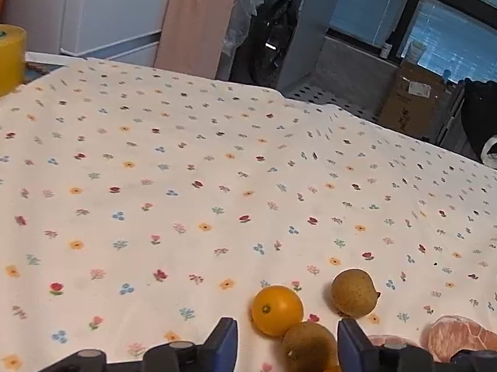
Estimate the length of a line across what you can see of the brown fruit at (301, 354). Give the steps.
Actual size ≈ 2.6 cm
Endpoints: (287, 368), (328, 329)
Size in the image = √((328 − 287)² + (368 − 329)²) = 57 px
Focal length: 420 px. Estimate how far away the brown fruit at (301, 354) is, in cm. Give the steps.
Distance = focal length × actual size / size in the image = 420 × 2.6 / 57 = 19.2 cm
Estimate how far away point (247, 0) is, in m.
1.269
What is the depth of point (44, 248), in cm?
19.8
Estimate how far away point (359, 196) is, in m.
0.339
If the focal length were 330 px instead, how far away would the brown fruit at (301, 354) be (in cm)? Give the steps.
Distance = focal length × actual size / size in the image = 330 × 2.6 / 57 = 15.1 cm
